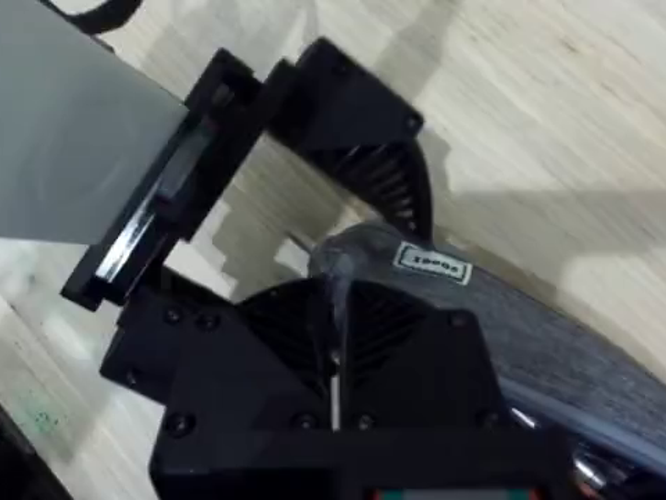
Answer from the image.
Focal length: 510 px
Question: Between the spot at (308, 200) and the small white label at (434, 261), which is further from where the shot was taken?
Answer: The spot at (308, 200) is more distant.

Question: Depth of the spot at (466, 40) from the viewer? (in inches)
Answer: Estimated at 11.4 in.

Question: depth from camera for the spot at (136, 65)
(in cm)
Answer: Roughly 33.8 cm from the viewpoint.

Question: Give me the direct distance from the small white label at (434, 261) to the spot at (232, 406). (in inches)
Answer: Approximately 5.9 in.

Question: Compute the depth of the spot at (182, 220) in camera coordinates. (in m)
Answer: I'd estimate 0.173 m.

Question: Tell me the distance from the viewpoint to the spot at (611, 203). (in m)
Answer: Roughly 0.275 m.

